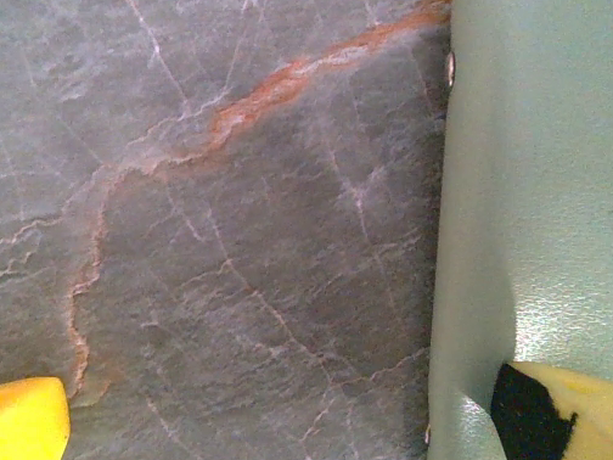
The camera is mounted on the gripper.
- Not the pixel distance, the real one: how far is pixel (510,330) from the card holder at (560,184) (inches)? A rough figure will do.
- 1 in
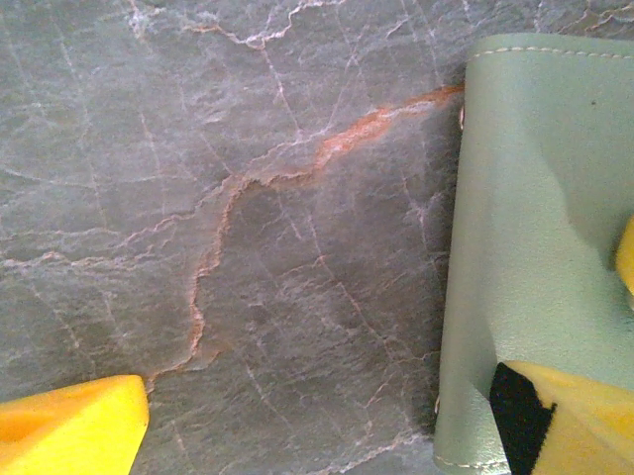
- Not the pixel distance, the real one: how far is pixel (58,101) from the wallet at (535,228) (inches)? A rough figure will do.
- 4 in
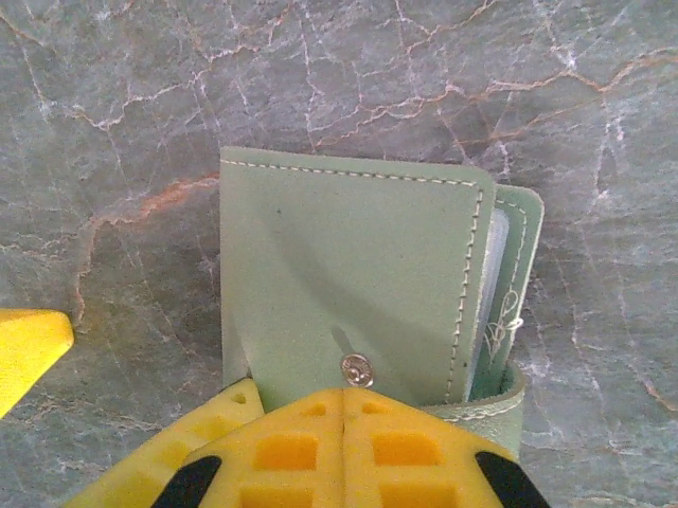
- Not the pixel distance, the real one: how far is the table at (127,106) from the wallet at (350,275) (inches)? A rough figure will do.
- 4 in
